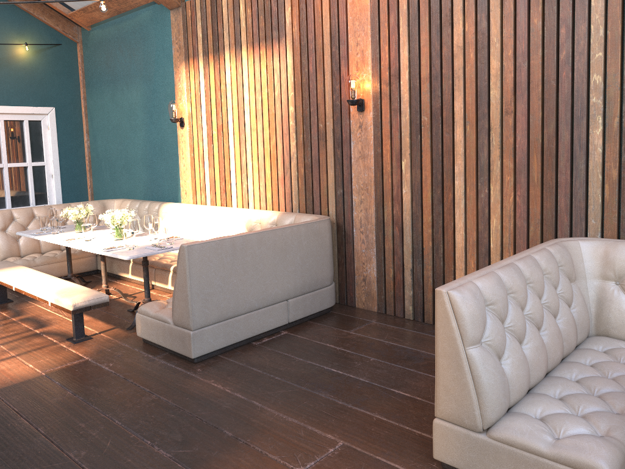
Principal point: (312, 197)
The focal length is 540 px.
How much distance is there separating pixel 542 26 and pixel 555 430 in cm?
262

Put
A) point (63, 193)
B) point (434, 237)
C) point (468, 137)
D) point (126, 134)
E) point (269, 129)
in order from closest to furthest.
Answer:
point (468, 137)
point (434, 237)
point (269, 129)
point (126, 134)
point (63, 193)

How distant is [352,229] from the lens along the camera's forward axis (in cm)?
496

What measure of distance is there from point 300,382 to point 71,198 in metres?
6.21

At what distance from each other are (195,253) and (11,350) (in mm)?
1793

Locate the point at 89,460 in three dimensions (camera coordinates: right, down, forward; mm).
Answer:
(-1101, 1296, 2666)

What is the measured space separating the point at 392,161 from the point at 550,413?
8.45 ft

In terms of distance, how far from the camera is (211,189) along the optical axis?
6.33 m

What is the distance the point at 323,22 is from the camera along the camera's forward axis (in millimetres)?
4945

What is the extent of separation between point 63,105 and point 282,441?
7.04 meters

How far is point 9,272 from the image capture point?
518 cm

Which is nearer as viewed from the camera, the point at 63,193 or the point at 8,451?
the point at 8,451

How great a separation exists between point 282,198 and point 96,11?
4.20 meters

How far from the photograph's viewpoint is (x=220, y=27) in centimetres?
594

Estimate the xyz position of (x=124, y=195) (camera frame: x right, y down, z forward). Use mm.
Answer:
(-2731, -34, 7859)

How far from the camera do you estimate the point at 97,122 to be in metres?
8.21

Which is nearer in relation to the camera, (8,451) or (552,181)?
(8,451)

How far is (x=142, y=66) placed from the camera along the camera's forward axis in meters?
7.20

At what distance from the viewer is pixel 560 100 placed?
11.9ft

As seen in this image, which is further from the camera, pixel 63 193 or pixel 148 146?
pixel 63 193

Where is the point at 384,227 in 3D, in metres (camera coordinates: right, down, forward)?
(0.63, 0.26, 4.69)

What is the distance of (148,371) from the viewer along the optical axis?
3.72 metres

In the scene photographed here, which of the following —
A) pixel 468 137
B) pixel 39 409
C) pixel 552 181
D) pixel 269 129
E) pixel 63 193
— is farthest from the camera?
pixel 63 193
